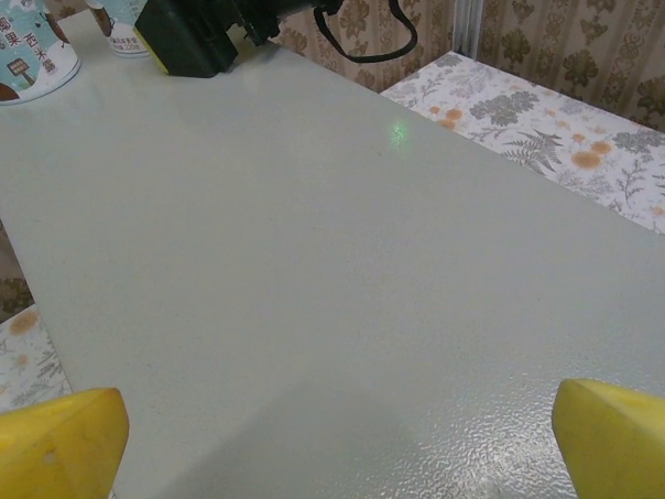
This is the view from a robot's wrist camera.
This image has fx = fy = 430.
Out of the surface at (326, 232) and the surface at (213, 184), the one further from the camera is the surface at (213, 184).
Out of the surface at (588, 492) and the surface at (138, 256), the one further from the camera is the surface at (138, 256).
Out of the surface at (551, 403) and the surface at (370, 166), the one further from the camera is the surface at (370, 166).
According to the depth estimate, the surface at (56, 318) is 7 in from the camera.
